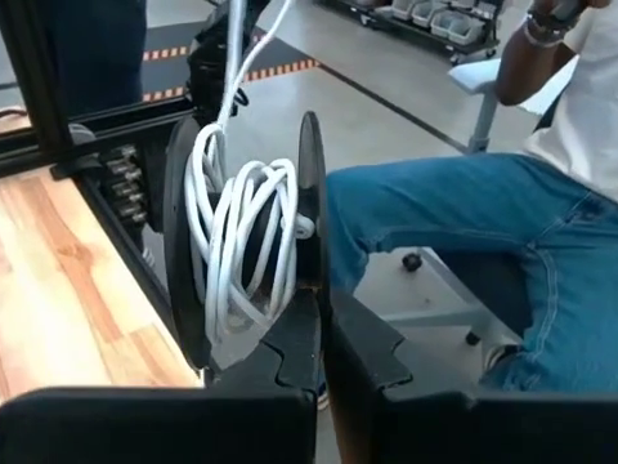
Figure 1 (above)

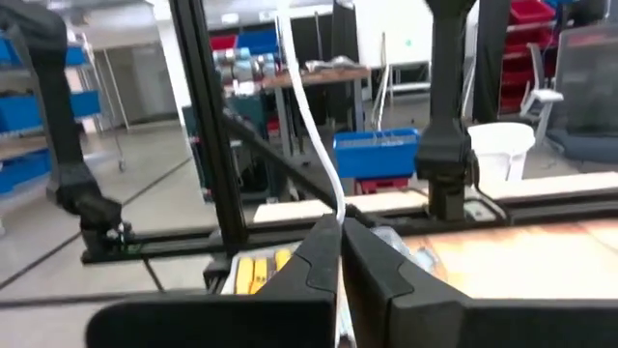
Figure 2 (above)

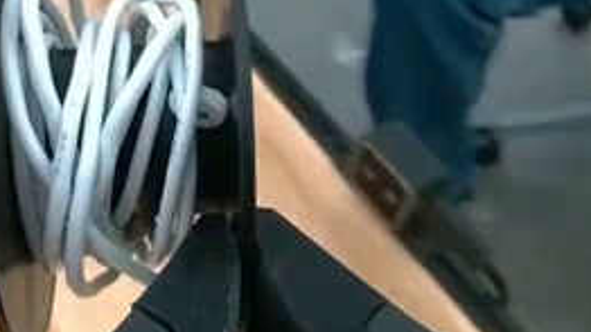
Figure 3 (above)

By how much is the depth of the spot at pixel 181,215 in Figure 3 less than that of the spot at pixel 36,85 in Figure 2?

338 mm

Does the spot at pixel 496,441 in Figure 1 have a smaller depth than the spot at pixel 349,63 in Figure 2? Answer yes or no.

yes

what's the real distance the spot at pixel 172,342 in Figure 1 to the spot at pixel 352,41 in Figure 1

3131 mm

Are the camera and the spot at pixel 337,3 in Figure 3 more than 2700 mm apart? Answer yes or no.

no

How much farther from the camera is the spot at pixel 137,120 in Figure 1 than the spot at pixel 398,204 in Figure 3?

217 mm

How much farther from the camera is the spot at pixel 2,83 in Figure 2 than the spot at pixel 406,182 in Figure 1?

2485 mm

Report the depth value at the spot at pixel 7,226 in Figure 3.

114 mm

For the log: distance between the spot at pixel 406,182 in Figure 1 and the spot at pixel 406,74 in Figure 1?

2374 mm

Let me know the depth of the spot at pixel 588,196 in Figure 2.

526 mm

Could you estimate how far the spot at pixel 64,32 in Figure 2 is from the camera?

460 mm

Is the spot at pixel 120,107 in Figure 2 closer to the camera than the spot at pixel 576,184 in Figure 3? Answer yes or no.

no

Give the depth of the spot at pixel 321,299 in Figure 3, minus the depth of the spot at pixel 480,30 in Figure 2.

-3678 mm

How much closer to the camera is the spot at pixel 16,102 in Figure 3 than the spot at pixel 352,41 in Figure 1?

2978 mm

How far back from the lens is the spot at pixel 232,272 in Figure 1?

105 mm

